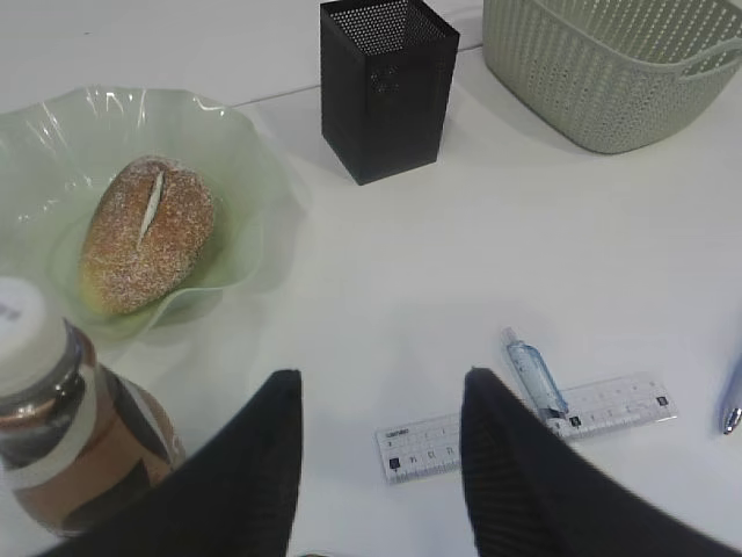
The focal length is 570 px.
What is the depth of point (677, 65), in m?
0.395
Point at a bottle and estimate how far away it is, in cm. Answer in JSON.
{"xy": [88, 440], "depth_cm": 18.6}
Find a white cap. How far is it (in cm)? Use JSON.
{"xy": [31, 325], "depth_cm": 15.3}
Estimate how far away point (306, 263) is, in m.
0.385
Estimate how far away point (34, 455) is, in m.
0.178
